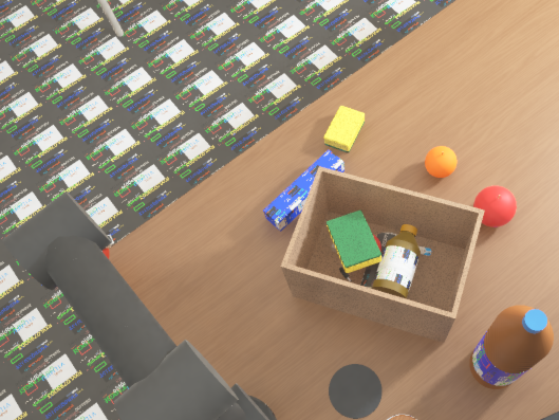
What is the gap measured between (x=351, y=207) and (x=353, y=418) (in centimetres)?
39.6

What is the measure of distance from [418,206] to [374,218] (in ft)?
0.432

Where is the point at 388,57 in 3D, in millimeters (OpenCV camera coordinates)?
(247, -344, 1393)

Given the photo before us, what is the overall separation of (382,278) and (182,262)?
1.389 feet

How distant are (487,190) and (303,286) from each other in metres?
0.398

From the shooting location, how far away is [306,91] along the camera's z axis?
2199mm

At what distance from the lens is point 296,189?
1235 mm

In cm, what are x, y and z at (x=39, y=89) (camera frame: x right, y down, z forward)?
(-87.8, -44.0, 236.2)

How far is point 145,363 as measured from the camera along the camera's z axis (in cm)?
76.6

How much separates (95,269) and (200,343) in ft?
1.173

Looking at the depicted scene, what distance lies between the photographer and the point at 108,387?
183.9cm

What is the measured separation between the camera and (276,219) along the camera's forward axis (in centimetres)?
121.3

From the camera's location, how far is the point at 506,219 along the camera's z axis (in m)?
1.134

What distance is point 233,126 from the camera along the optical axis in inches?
85.73

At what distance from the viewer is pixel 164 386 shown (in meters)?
0.729

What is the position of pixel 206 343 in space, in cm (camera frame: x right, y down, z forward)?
(-13.9, 25.3, 116.7)

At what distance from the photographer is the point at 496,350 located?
87.2 cm
